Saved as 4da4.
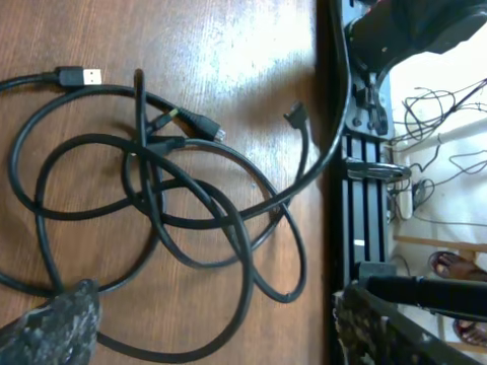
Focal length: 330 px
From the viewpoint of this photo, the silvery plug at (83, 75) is 248 mm away.
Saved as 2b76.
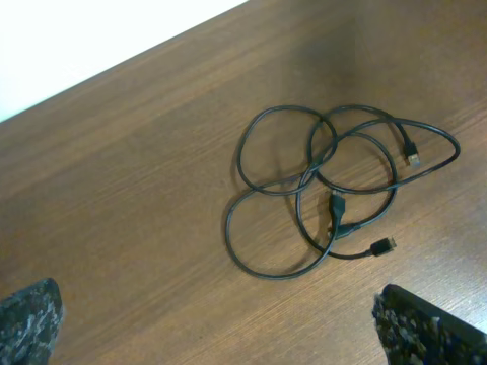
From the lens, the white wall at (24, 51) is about 485 mm away.
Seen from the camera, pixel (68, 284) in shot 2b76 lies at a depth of 434 mm.
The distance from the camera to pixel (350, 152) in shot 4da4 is 347 mm.
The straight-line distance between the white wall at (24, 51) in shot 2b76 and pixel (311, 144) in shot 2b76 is 464 mm.
